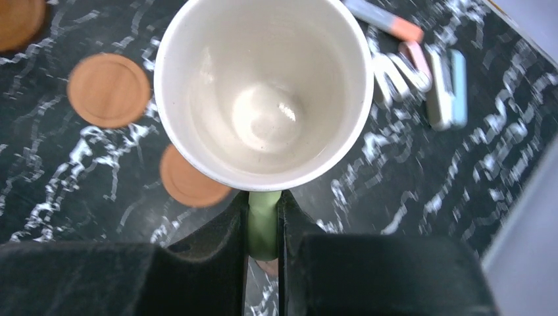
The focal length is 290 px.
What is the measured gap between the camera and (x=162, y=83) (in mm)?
101

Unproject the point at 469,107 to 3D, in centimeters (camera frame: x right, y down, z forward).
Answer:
(28.3, -7.9, 42.1)

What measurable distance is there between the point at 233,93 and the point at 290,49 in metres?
0.04

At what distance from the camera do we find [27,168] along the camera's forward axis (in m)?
0.33

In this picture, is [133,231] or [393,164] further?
[393,164]

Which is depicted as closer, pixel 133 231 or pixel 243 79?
pixel 243 79

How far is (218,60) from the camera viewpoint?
0.414ft

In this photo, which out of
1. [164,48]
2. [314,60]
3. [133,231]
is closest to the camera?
[164,48]

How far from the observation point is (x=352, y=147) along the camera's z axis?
1.280ft

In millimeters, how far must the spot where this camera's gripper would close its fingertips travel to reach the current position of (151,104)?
265

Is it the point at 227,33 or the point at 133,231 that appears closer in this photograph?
the point at 227,33

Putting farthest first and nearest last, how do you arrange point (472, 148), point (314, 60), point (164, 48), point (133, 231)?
point (472, 148), point (133, 231), point (314, 60), point (164, 48)

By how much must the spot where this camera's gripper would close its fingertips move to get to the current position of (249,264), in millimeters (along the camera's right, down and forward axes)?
(-30, 115, 213)

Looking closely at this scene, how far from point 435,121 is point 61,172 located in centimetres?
48.1

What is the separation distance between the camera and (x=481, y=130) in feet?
1.39

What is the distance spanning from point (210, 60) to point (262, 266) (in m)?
0.29

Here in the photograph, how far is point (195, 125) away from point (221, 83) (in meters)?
0.03

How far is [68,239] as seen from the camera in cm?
33.0

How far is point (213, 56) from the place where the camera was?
0.12 meters

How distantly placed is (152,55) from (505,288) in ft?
1.91

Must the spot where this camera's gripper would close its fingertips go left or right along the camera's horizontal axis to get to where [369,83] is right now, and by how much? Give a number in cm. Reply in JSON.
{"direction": "right", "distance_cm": 4.0}

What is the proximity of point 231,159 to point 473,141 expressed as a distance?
0.43 m

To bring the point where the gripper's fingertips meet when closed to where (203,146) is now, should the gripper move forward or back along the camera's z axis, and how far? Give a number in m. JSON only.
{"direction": "back", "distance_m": 0.033}

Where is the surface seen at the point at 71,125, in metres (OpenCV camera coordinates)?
(-0.247, -0.042, 0.335)

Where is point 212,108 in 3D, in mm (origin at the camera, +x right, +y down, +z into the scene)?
(-31, -24, 132)

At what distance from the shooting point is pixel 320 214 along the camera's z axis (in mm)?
379

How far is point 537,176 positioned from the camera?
1.428 feet
